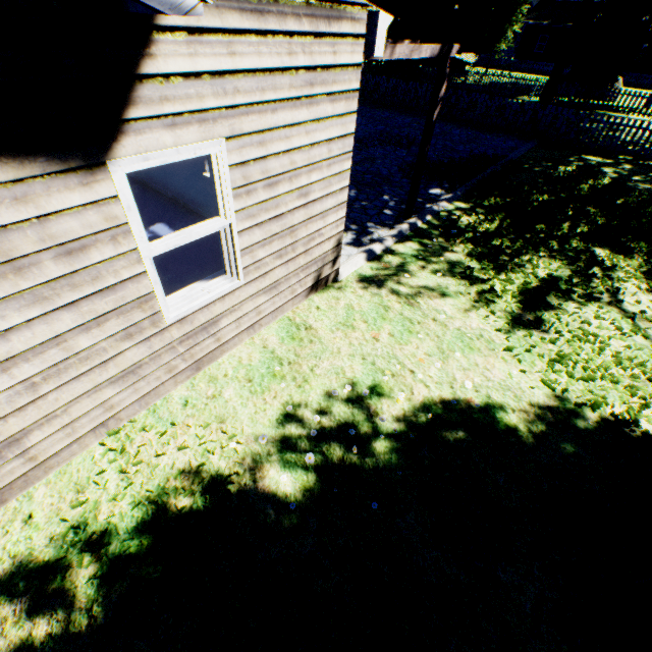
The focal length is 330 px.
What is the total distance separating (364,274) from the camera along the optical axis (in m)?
6.06

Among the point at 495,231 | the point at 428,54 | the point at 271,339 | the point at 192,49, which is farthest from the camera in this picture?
the point at 495,231

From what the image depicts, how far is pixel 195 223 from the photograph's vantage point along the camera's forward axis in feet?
23.1

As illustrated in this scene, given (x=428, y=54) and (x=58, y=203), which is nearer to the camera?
(x=58, y=203)

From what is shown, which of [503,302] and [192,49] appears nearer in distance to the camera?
[192,49]

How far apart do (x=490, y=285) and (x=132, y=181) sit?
8931mm

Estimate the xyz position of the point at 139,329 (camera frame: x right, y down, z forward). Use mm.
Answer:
(-1833, 35, 3197)

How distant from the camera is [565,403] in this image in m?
4.20

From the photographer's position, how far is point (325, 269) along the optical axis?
543 cm

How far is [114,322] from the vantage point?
2.96m

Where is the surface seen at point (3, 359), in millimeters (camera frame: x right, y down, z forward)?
(-2392, 246, 2418)

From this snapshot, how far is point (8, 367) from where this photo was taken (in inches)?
97.2

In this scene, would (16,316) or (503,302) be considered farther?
(503,302)

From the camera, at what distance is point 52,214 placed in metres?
2.24

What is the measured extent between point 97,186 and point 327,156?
2699 millimetres

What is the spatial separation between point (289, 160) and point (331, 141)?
0.75 meters

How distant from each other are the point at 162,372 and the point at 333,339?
2.27 metres

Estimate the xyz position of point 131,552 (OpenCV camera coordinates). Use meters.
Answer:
(-1.66, 1.94, 2.79)

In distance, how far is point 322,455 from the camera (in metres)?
3.50

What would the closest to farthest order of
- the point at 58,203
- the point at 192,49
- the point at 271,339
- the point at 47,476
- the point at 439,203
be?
the point at 58,203 → the point at 192,49 → the point at 47,476 → the point at 271,339 → the point at 439,203

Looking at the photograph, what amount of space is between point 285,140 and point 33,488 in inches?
168

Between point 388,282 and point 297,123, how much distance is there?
312cm

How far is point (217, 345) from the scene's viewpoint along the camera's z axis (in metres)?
4.22
